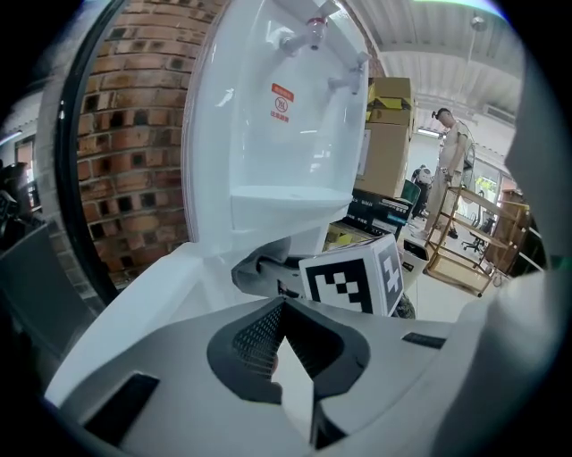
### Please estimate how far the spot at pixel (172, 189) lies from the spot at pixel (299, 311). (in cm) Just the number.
44.8

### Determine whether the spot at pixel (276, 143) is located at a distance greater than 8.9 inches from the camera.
No.

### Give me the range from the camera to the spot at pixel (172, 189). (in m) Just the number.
0.319

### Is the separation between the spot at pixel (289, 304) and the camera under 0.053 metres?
No.

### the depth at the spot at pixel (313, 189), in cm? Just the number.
19.6

